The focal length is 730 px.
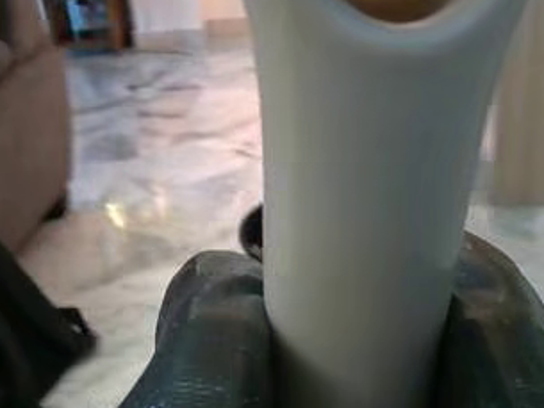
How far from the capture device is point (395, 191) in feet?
0.213

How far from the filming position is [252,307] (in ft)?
0.262

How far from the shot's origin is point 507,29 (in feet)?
0.225

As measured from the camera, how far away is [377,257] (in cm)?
6.8

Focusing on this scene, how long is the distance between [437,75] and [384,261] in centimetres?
1.8

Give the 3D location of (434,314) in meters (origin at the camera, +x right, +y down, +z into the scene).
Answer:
(0.016, 0.011, 0.072)

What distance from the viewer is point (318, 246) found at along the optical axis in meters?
0.071

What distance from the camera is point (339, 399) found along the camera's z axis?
7.7 cm

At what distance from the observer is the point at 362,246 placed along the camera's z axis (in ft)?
0.224

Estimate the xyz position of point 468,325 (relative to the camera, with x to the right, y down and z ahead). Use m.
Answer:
(0.020, 0.012, 0.073)

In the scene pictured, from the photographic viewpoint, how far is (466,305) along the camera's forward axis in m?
0.076

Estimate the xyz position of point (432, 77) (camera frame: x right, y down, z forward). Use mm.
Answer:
(13, -10, 61)

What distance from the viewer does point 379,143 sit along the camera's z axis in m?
0.063

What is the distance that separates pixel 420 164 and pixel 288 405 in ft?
0.107
